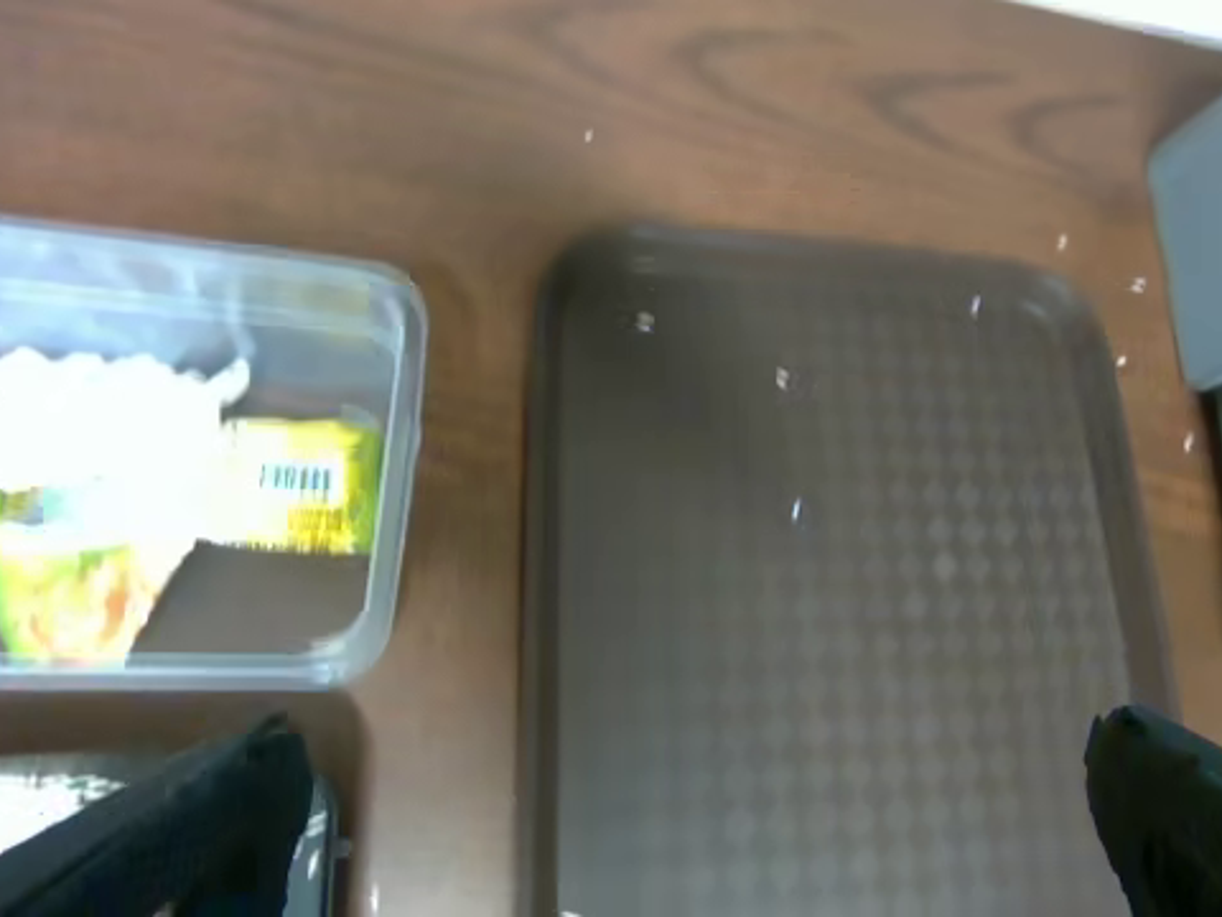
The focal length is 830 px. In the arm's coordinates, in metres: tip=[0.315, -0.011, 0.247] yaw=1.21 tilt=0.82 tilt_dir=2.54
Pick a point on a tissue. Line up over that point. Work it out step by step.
Tissue: at (100, 406)
Where the gripper would land: (539, 746)
Offset right in the picture ≈ -0.176 m
Offset up in the picture ≈ 0.122 m
Picture right, in the arm's axes = (cos(yaw), sin(yaw)) = (cos(1.21), sin(1.21)) = (0.353, 0.936)
Picture up, in the arm's axes = (-sin(yaw), cos(yaw)) = (-0.936, 0.353)
Move = offset right × picture right + offset up × picture up = -0.176 × (0.353, 0.936) + 0.122 × (-0.936, 0.353) = (-0.176, -0.122) m
Target = tip + move = (0.315, -0.011) + (-0.176, -0.122) = (0.139, -0.133) m
Length of the move = √((-0.176)² + (-0.122)²) = 0.214 m
Already lined up (within 0.02 m)? 0.214 ≥ 0.02, so no
